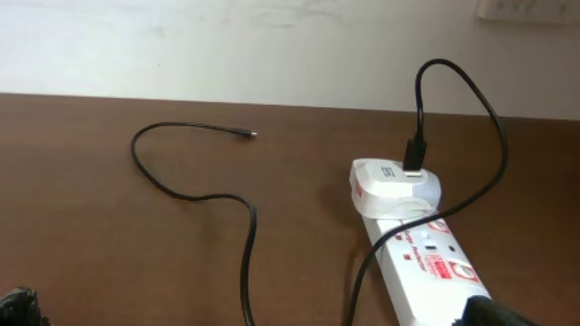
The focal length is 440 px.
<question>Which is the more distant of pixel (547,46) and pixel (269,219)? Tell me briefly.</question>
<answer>Pixel (547,46) is the more distant one.</answer>
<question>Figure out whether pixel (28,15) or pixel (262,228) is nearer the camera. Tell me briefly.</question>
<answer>Going with pixel (262,228).</answer>
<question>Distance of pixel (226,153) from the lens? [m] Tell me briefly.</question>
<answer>Approximately 0.496 metres.</answer>
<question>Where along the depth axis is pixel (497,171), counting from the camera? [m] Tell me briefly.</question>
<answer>0.532 metres or so.</answer>
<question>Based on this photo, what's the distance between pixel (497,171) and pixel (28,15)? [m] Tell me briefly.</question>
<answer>About 0.612 metres apart.</answer>
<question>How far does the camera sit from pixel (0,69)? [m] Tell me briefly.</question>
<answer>It's roughly 0.558 metres from the lens.</answer>
